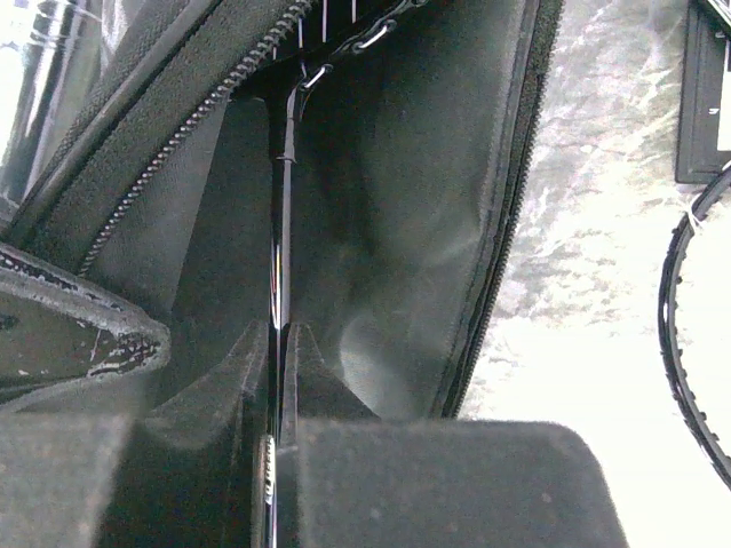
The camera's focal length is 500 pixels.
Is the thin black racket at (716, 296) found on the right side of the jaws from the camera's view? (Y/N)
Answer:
Y.
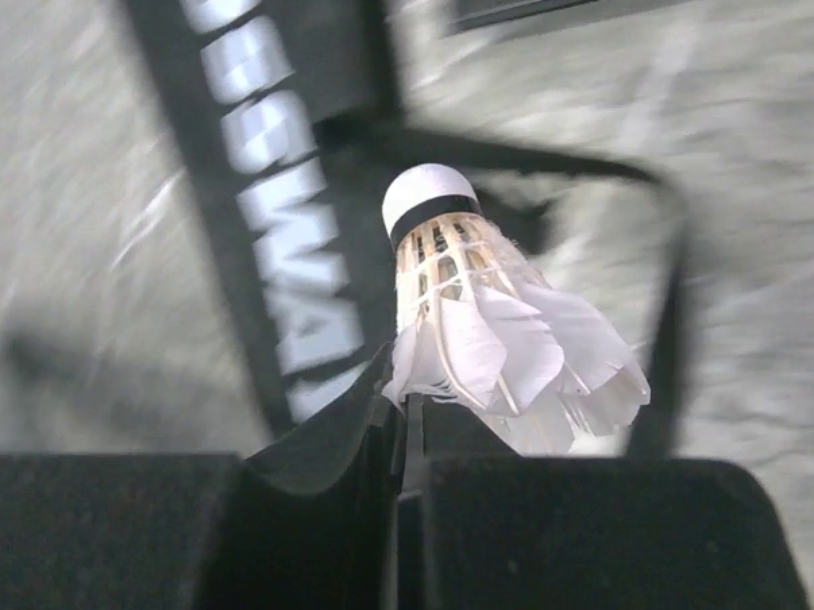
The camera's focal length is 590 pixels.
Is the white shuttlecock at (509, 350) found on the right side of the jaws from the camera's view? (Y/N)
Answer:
Y.
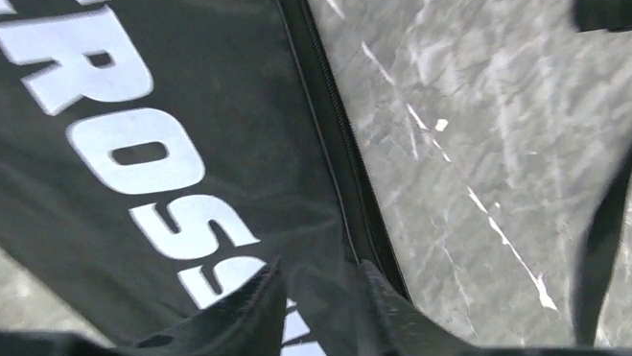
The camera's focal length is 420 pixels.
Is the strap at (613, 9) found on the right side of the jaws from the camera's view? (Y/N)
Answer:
Y.
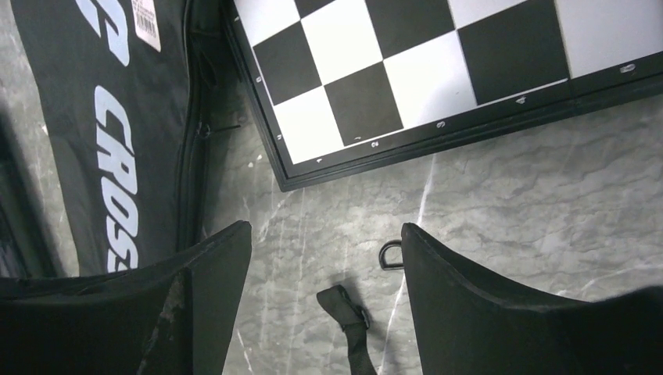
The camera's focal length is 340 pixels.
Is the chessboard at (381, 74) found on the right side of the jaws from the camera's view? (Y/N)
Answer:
Y.
